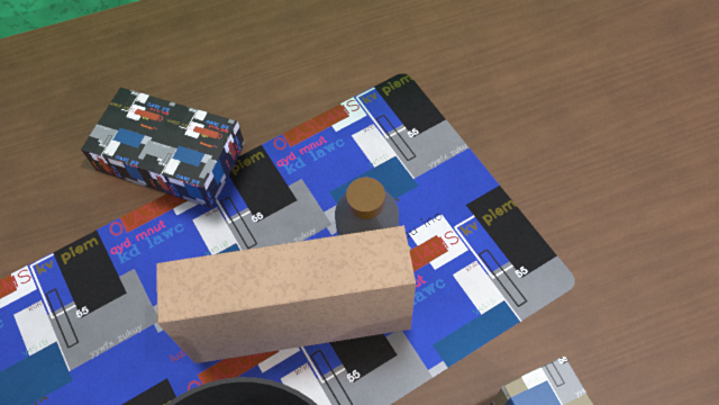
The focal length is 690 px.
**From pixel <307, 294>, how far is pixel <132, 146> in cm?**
Roughly 25.6 centimeters.

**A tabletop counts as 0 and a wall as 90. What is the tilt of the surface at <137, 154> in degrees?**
Roughly 0 deg.

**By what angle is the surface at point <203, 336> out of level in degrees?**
Roughly 90 deg.

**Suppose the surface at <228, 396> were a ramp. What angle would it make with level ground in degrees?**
Roughly 88 deg.

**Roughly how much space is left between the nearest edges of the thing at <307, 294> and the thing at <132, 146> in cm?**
Roughly 10.0 centimeters.

